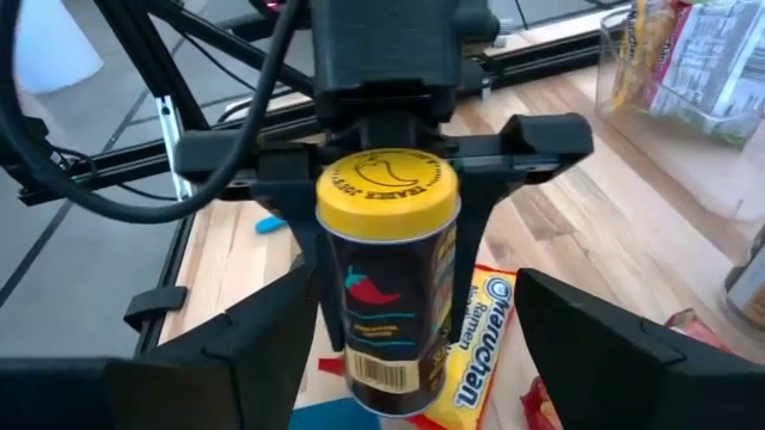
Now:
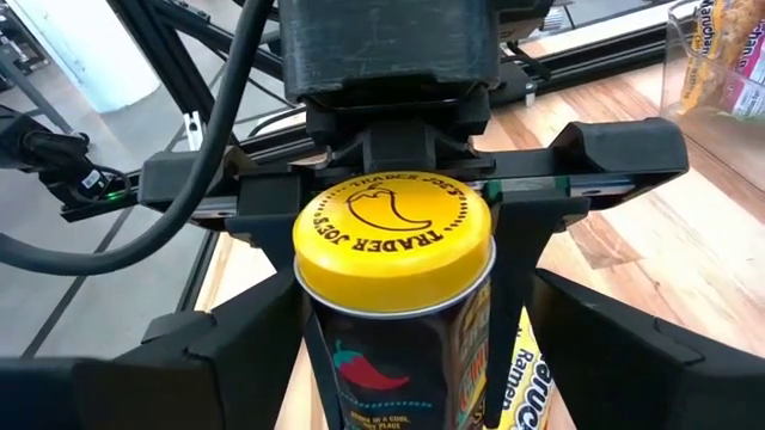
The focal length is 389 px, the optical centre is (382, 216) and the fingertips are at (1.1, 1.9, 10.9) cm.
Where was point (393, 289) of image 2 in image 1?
[391, 224]
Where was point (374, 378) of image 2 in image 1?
[374, 294]
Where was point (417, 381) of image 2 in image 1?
[405, 296]
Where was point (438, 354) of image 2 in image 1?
[420, 273]
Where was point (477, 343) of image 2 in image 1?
[446, 273]
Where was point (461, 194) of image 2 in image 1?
[436, 163]
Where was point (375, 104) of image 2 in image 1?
[371, 97]
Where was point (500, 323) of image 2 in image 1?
[461, 263]
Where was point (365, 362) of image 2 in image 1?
[368, 282]
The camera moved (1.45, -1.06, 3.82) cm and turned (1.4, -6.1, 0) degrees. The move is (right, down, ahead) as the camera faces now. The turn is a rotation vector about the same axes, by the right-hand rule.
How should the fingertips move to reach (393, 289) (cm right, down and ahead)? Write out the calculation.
In image 1: (391, 224)
Lens distortion: small
Without the rotation = (391, 224) rotated by (-1.4, 6.1, 0) degrees = (433, 234)
Parallax in y = 234 − 289 = -55 px
Pixels from centre = 234 − 216 = 18 px
Depth = (focal length × move down − pixels from centre × move ahead) ÷ parallax = (389 × (-1.06) − 18 × 3.82) ÷ (-55) = (-412.34 − 68.76) ÷ (-55) = -481.1 ÷ (-55) = 8.7 cm
Right of the camera = (x − centre x) × depth ÷ focal length = (393 − 382) × 8.7 ÷ 389 = 0.2 cm
Down from the camera = (y − centre y) × depth ÷ focal length = (289 − 216) × 8.7 ÷ 389 = 1.6 cm
Offset = (right, down, depth) − fingertips = (0.2, 1.6, 8.7) − (1.1, 1.9, 10.9) = (-0.9, -0.3, -2.2) cm
Between the fingers? yes
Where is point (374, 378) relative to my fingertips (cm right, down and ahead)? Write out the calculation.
In image 1: (374, 294)
Lens distortion: small
Without the rotation = (374, 294) rotated by (-1.4, 6.1, 0) degrees = (416, 304)
Parallax in y = 304 − 378 = -74 px
Pixels from centre = 304 − 216 = 88 px
Depth = (focal length × move down − pixels from centre × move ahead) ÷ parallax = (389 × (-1.06) − 88 × 3.82) ÷ (-74) = (-412.34 − 336.16) ÷ (-74) = -748.5 ÷ (-74) = 10.1 cm
Right of the camera = (x − centre x) × depth ÷ focal length = (374 − 382) × 10.1 ÷ 389 = -0.2 cm
Down from the camera = (y − centre y) × depth ÷ focal length = (378 − 216) × 10.1 ÷ 389 = 4.2 cm
Offset = (right, down, depth) − fingertips = (-0.2, 4.2, 10.1) − (1.1, 1.9, 10.9) = (-1.3, 2.3, -0.8) cm
Between the fingers? no
